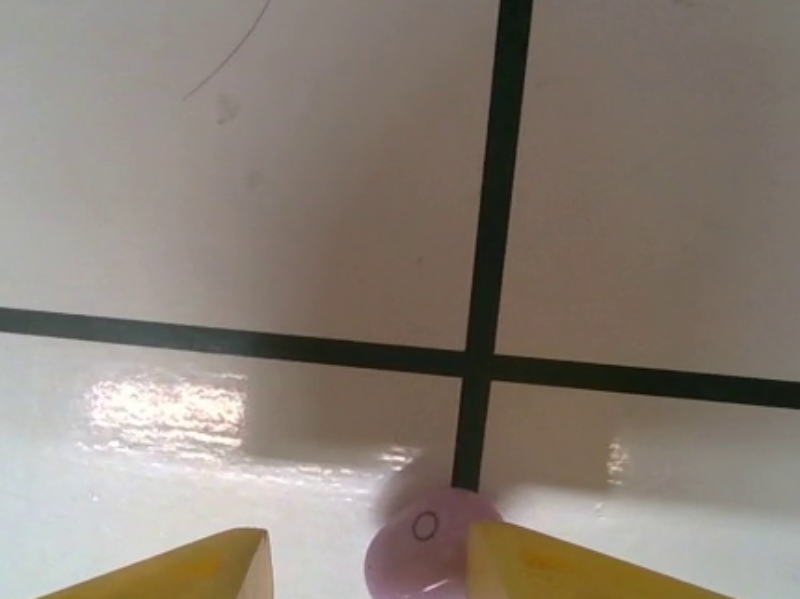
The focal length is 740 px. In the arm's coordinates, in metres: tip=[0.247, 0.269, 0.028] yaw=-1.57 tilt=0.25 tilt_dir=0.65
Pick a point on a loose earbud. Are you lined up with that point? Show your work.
Loose earbud: at (423, 568)
Spot straight below the gripper: (379, 520)
Offset right in the image: about 0.007 m
Offset up in the image: about -0.003 m
Image right, in the arm's axes = (cos(yaw), sin(yaw)) = (cos(-1.57), sin(-1.57)) = (0.001, -1.000)
Image up, in the arm's axes = (-sin(yaw), cos(yaw)) = (1.000, 0.001)
Move = offset right * image right + offset up * image up = 0.007 * (0.001, -1.000) + (-0.003) * (1.000, 0.001) = (-0.003, -0.007) m
Goal = tip + move = (0.247, 0.269) + (-0.003, -0.007) = (0.244, 0.262) m
Length of the move = sqrt((-0.003)^2 + (-0.007)^2) = 0.008 m
Lined up (within 0.02 m)? 0.008 < 0.02, so yes
